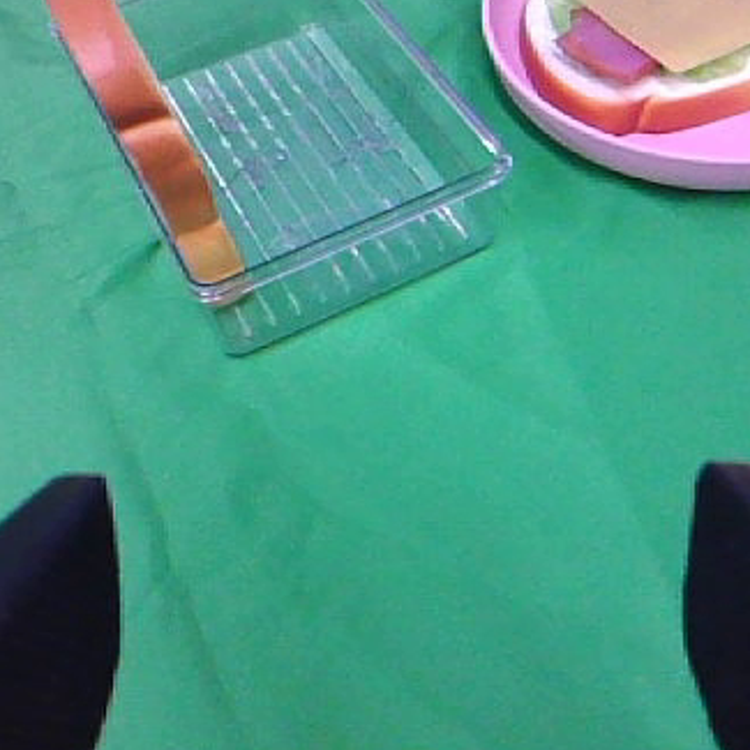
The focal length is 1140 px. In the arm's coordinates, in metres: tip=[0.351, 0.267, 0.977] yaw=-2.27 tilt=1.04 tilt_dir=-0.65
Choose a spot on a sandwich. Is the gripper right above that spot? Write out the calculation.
Sandwich: pixel (686, 24)
Where the gripper would land: below the image
Gap right in the image ≈ 0.116 m
Gap up in the image ≈ 0.341 m
Image right, in the arm's axes = (cos(yaw), sin(yaw)) = (cos(-2.27), sin(-2.27)) = (-0.644, -0.765)
Image up, in the arm's axes = (-sin(yaw), cos(yaw)) = (0.765, -0.644)
Move = gap right × image right + gap up × image up = 0.116 × (-0.644, -0.765) + 0.341 × (0.765, -0.644) = (0.186, -0.308) m
Goal = tip + move = (0.351, 0.267) + (0.186, -0.308) = (0.537, -0.041) m
Length of the move = √(0.186² + (-0.308)²) = 0.360 m
Lined up (within 0.02 m)? 0.360 ≥ 0.02, so no
